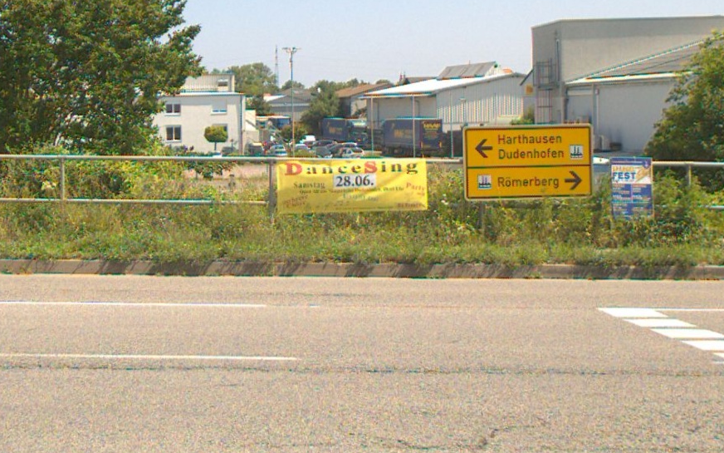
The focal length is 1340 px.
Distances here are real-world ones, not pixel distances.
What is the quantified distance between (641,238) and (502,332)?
9.03 metres

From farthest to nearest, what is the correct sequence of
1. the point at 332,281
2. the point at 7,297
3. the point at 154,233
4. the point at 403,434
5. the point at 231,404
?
the point at 154,233
the point at 332,281
the point at 7,297
the point at 231,404
the point at 403,434

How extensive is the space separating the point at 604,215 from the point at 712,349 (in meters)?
9.41

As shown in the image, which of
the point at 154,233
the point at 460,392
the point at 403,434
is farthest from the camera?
the point at 154,233

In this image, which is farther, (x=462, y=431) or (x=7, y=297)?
(x=7, y=297)

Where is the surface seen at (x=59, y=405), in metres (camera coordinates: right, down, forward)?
(-1.69, 0.95, 7.43)

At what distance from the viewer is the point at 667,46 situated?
7187 cm

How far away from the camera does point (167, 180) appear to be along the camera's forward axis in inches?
769

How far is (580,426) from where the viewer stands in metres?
7.45

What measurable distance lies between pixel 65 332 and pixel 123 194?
32.4 feet

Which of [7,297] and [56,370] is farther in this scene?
[7,297]

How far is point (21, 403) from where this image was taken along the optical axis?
24.5ft

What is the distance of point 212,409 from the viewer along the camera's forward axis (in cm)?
763

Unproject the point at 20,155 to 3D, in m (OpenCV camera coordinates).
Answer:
(-4.85, -0.94, 18.68)

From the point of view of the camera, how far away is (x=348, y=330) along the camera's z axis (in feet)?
35.6

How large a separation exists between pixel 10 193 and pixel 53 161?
3.17 ft

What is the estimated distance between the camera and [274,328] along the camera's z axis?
35.4 ft

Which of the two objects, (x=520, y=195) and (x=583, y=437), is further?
(x=520, y=195)

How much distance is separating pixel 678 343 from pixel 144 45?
1469 centimetres

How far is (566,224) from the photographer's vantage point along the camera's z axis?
16958mm

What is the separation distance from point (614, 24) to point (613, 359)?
63.9 meters

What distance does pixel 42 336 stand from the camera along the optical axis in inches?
391

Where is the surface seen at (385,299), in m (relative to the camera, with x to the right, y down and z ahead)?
(0.22, 0.67, 13.24)
